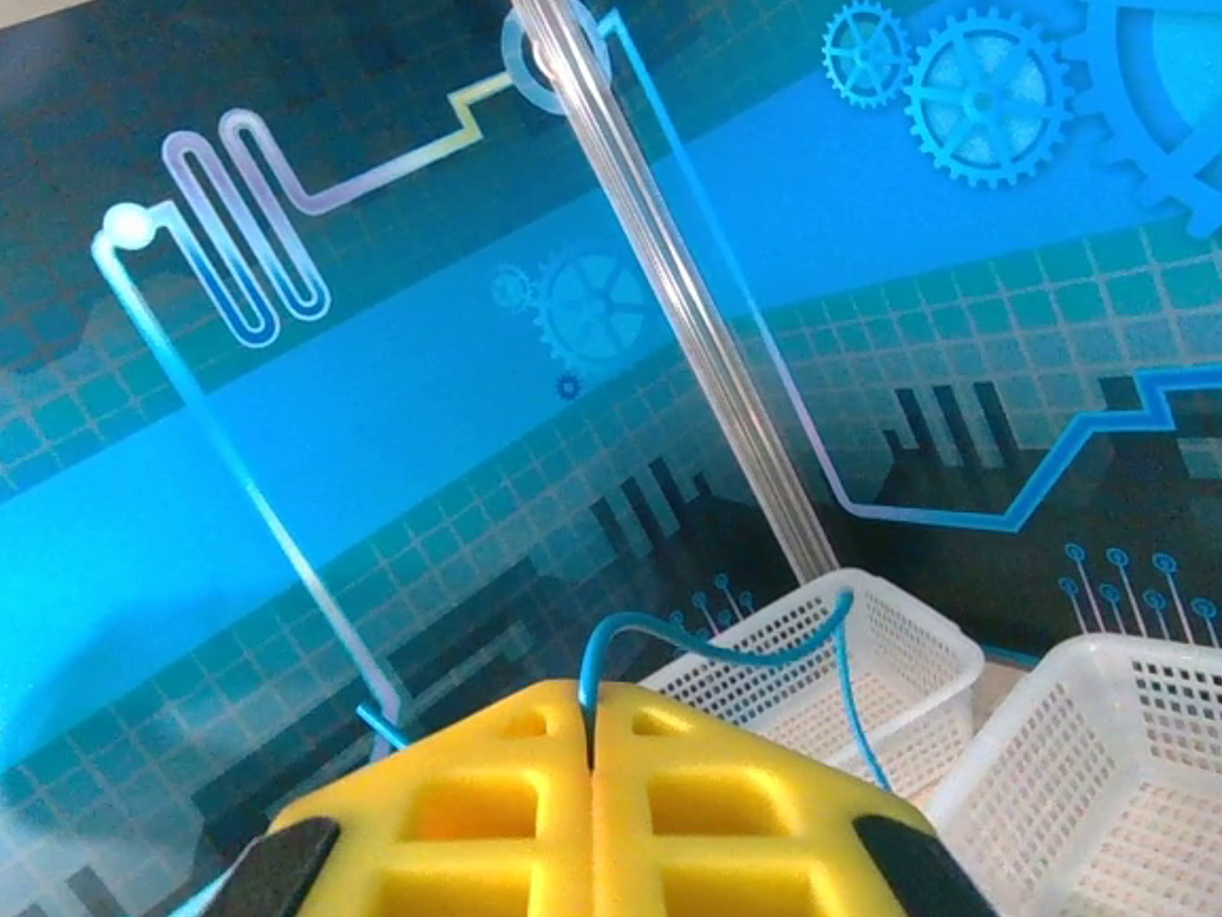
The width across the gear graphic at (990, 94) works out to 11.8 centimetres.
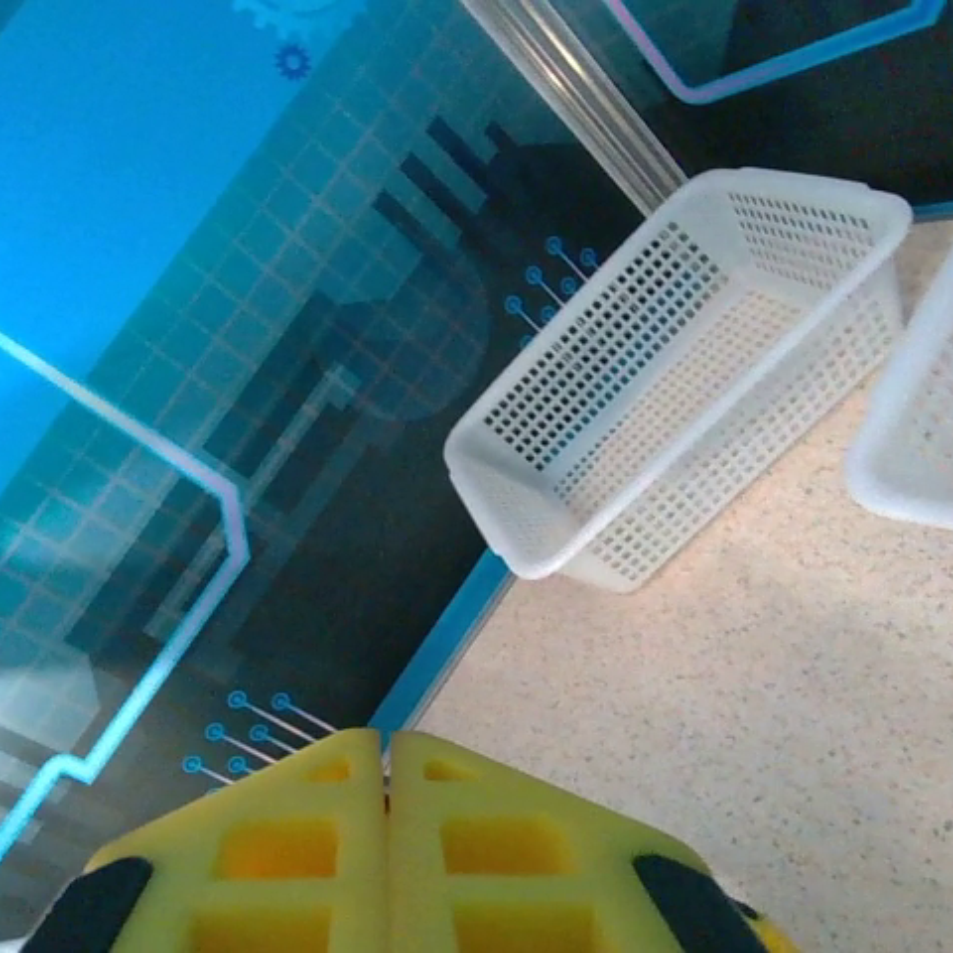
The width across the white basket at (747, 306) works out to 34.7 centimetres.
